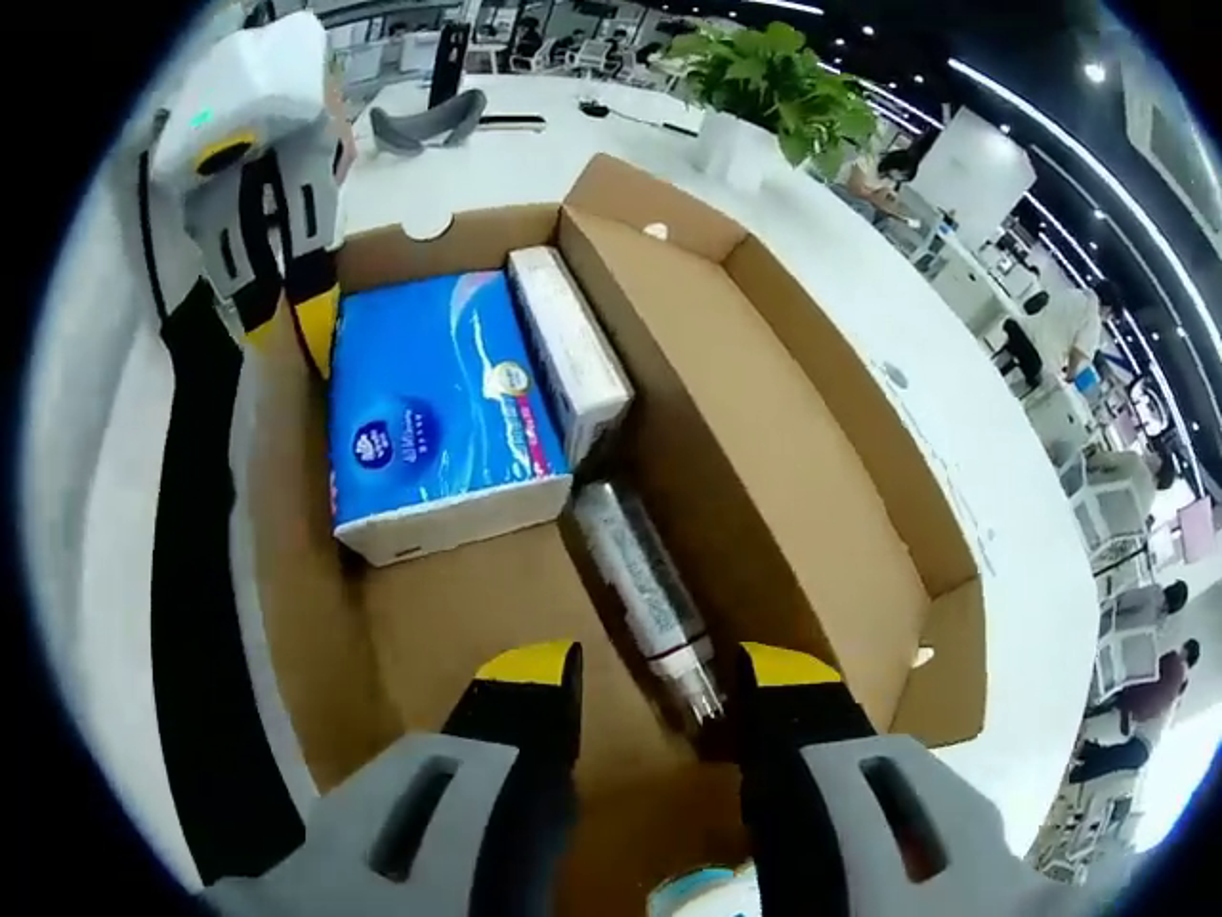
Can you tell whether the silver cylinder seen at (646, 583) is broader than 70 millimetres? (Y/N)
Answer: N
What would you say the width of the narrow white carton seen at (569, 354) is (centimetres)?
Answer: 3.1 centimetres
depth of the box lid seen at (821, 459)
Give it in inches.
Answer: 7.3 inches
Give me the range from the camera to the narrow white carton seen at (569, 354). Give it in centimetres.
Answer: 16.7 centimetres
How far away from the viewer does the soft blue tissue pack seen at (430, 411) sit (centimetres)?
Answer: 14.0 centimetres
